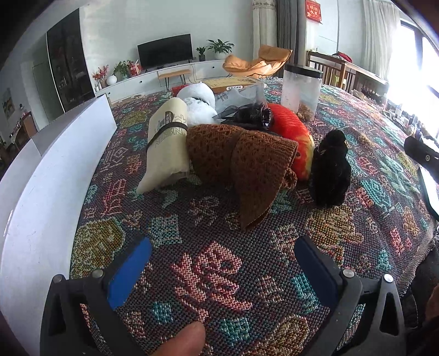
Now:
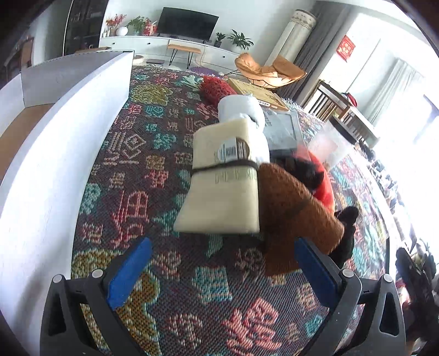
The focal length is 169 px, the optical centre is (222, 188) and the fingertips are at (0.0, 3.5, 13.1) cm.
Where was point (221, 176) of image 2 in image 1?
[157, 142]
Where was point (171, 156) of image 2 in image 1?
[144, 151]
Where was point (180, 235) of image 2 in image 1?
[144, 197]
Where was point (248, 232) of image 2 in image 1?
[173, 171]
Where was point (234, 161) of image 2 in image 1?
[162, 127]
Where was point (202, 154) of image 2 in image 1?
[149, 135]
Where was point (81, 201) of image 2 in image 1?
[85, 197]
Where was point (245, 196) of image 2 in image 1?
[170, 146]
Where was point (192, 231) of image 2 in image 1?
[145, 189]
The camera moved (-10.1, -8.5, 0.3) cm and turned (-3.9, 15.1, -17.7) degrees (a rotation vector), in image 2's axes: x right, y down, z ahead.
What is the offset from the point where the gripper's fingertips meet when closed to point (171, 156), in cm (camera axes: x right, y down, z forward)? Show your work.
Match in image 1: (144, 151)
Lens distortion: too large to triangulate
Depth ≈ 21.7 cm
Right of the camera ≈ -6.8 cm
Down from the camera ≈ -4.3 cm
From the fingertips = (right, down, depth) - fingertips = (-6.8, -4.3, 21.7) - (0.0, 3.5, 13.1) = (-6.8, -7.8, 8.6) cm
Between the fingers? no
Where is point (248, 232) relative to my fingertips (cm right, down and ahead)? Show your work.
Match in image 1: (173, 171)
Lens distortion: small
With the camera's turn undone = (173, 171) rotated by (3.9, -15.1, 17.7) degrees = (130, 133)
Disparity in x = 130 - 248 = -118 px
Pixels from centre = 130 - 222 = -92 px
Depth = (focal length · move right - pixels from centre · move ahead) / disparity = (169 · (-10.1) - (-92) · 0.3) / (-118) = (-1706.9 - (-27.6)) / (-118) = -1679.3 / (-118) = 14.2 cm
Right of the camera ≈ 2.3 cm
Down from the camera ≈ 3.8 cm
From the fingertips = (right, down, depth) - fingertips = (2.3, 3.8, 14.2) - (0.0, 3.5, 13.1) = (2.3, 0.3, 1.1) cm
Between the fingers? maybe
